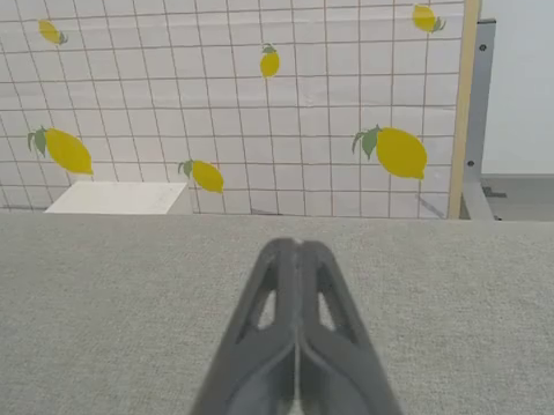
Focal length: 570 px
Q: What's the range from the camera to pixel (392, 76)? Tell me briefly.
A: 0.854 metres or so.
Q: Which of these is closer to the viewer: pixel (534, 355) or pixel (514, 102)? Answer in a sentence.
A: That's pixel (534, 355).
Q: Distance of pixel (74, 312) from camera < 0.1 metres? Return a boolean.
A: false
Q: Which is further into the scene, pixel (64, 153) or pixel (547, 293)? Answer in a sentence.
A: It's pixel (64, 153).
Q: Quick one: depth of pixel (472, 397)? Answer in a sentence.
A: I'd estimate 0.269 metres.
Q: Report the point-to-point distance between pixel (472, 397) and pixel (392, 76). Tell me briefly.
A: Looks like 0.656 metres.
